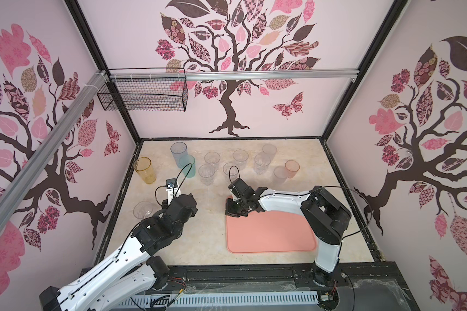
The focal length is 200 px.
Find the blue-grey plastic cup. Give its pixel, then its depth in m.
(178, 150), 1.043 m
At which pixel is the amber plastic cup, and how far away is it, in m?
(145, 168), 0.921 m
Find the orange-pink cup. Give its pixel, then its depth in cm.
(292, 167), 100.6 cm
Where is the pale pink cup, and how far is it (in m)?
(280, 172), 0.988 m
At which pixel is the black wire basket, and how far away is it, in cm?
(170, 94), 81.6 cm
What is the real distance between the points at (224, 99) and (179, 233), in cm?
74.9
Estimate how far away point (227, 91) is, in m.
1.03
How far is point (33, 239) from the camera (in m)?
0.59
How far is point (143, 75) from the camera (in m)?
0.92
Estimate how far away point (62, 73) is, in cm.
69.6
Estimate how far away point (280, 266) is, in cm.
79.3
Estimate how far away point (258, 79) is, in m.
0.99
